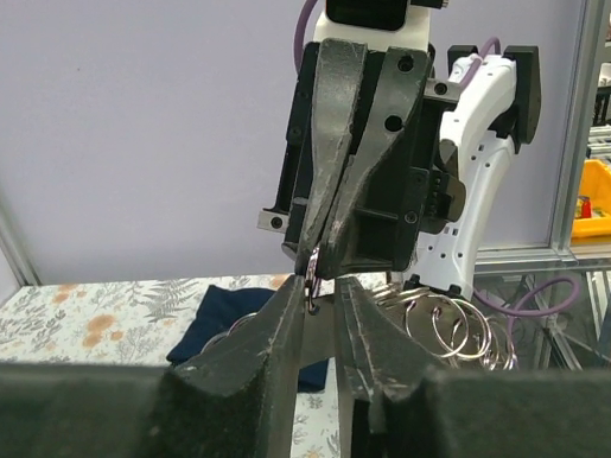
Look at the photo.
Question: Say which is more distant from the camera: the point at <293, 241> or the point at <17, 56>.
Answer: The point at <17, 56>.

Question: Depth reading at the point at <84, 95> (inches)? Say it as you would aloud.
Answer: Thirty inches.

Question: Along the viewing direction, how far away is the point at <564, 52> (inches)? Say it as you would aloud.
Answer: Twenty-six inches.

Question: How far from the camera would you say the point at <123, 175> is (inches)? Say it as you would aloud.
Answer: Thirty-three inches.

